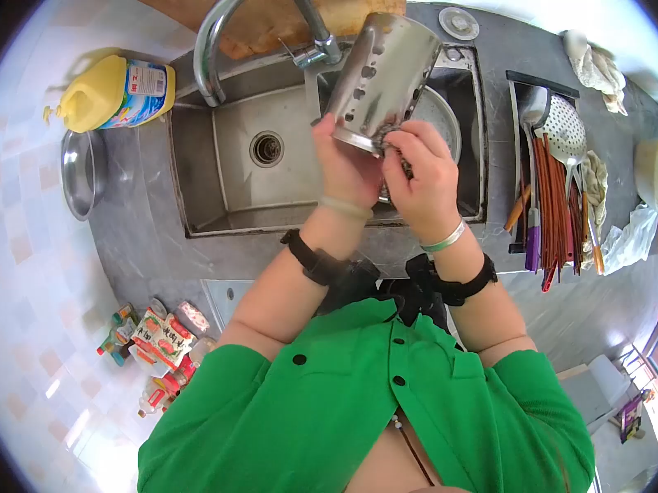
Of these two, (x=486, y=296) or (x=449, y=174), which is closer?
(x=449, y=174)

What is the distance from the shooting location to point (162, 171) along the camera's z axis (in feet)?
1.779

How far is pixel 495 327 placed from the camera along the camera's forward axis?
0.849 ft

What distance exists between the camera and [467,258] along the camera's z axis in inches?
10.00

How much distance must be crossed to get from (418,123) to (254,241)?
453 mm

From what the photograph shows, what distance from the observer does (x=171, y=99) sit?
0.442m

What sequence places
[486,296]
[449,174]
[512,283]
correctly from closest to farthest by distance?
[449,174] < [486,296] < [512,283]

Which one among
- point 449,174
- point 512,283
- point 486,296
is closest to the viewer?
point 449,174

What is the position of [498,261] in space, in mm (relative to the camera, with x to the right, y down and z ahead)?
(381, 33, 477)

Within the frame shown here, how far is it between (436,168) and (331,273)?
0.538 feet

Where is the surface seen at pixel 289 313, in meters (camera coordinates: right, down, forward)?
(-0.047, 0.079, 0.291)

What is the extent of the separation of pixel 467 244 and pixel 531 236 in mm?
244

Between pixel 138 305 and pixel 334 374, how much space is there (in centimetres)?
97.3

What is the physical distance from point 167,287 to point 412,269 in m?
0.738

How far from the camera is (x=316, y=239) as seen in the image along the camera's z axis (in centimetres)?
28.1

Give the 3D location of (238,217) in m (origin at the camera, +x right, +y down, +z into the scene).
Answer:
(-0.292, -0.092, 0.776)

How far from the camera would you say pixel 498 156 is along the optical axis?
397 mm

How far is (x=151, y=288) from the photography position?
0.714 meters

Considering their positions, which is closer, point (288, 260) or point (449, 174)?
point (449, 174)

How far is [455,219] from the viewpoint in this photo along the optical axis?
9.39 inches

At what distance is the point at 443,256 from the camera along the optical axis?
10.47 inches

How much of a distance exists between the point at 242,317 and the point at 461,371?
0.258 metres
